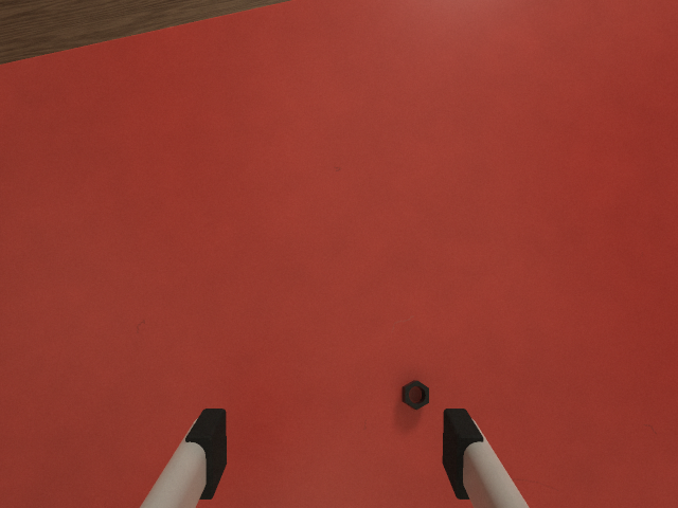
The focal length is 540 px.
Question: Tell me which way, left or right, the TCP should go for the nut.
Answer: Right

Question: Robot, how far up or down in your own frame do you need to shift to line up with the point at (660, 267), in cm?
Answer: 2.7 cm up

Question: Is the target, the point at (660, 267), left or right of where the fingers are?
Answer: Right

Question: Distance between end-effector fingertips and the point at (96, 385), in cm?
Answer: 16.1 cm

Question: How much more forward travel do the fingers need to be level with the point at (660, 267), in cm?
Answer: 17.1 cm

